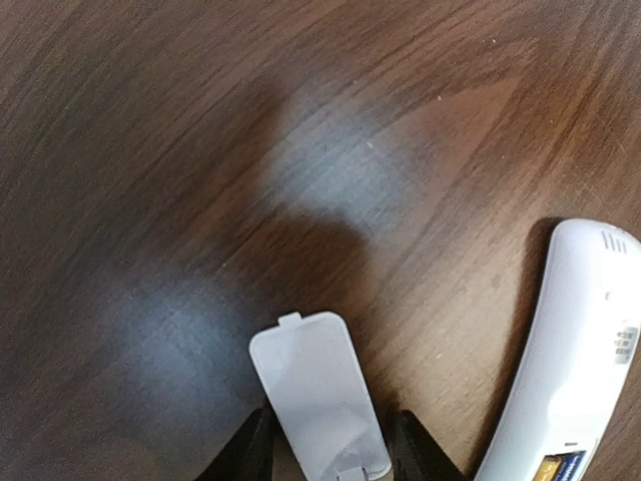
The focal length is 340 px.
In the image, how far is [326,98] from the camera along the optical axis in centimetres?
9.0

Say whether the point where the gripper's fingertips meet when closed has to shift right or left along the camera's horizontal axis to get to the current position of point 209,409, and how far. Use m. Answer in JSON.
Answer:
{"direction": "left", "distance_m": 0.039}

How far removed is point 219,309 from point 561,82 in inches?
5.41

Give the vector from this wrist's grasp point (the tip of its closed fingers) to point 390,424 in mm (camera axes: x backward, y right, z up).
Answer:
(-3, 18, -2)

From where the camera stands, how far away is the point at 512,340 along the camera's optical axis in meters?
0.095

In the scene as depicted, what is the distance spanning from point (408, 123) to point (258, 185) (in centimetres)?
4.6

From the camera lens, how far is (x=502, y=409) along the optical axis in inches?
3.81

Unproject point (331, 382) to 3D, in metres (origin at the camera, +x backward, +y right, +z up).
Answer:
(-0.091, 0.001, -0.037)

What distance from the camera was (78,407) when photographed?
3.71 inches

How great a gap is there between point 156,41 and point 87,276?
81mm

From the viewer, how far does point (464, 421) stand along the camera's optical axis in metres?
0.097

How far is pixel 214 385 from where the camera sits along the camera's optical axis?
94 mm

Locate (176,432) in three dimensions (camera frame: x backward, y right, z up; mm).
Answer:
(-95, -52, -61)

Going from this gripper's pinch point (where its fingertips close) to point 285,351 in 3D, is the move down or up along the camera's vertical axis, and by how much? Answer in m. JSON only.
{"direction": "up", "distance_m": 0.025}

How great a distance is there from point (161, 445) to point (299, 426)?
0.174ft

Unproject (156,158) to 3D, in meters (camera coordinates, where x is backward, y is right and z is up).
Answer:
(-0.090, -0.052, 0.027)

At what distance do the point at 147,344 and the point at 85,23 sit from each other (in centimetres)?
12.2

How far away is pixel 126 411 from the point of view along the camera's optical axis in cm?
9.4

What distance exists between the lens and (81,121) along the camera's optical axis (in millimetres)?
88

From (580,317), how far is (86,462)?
0.611ft

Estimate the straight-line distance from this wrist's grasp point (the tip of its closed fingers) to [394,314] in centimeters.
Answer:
3.9

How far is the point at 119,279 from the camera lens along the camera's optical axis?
0.092m
